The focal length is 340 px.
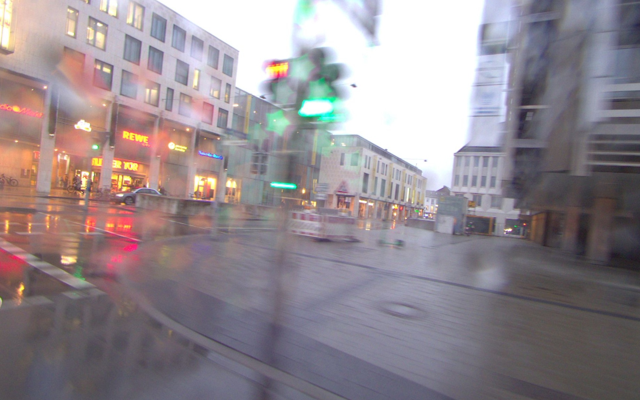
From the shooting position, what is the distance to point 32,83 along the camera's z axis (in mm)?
31058

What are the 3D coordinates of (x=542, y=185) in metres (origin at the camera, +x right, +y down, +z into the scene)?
(9.11, -0.58, 14.01)

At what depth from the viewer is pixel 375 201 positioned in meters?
78.6

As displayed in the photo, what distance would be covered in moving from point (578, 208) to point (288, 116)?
992 inches

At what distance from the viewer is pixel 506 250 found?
2065 cm

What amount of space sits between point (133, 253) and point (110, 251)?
17.2 inches

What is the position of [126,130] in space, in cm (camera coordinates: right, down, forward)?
(-2207, -755, 3981)

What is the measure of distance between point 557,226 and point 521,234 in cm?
2371

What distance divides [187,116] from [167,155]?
5.69 metres

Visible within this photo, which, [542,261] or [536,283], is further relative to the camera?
[542,261]

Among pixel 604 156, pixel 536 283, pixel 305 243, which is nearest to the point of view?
pixel 536 283

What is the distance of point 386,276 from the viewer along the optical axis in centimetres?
794

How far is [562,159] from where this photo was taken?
1035 cm

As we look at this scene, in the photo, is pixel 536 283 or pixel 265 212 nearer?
pixel 536 283

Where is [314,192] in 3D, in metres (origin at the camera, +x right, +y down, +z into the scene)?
(-0.29, -0.35, 16.72)

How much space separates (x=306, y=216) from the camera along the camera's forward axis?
46.9 ft

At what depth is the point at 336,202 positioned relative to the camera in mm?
72639

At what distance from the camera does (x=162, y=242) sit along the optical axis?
9877 millimetres

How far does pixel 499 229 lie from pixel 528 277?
52283 mm

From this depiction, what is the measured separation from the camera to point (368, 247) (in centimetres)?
1328

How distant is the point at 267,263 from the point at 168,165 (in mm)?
41193

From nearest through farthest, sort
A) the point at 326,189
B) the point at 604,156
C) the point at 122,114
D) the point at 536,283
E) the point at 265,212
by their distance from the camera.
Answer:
the point at 536,283 → the point at 604,156 → the point at 326,189 → the point at 265,212 → the point at 122,114
